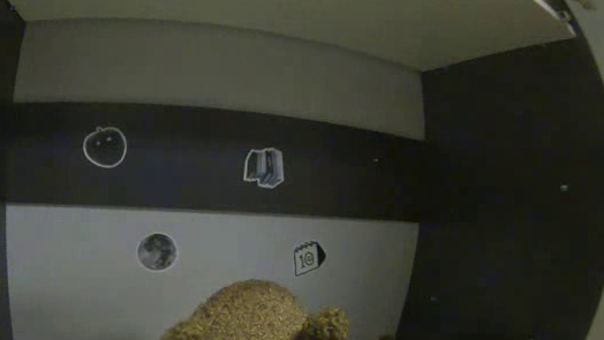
Distance from the point at (165, 8) to the point at (50, 266)? In mm, please.
Answer: 334 mm.
Distance from the point at (198, 194) to the point at (216, 50)? In mm, please.
Answer: 183 mm.
Distance from the point at (22, 167) to the point at (186, 55)? In mm, please.
Answer: 220 mm.
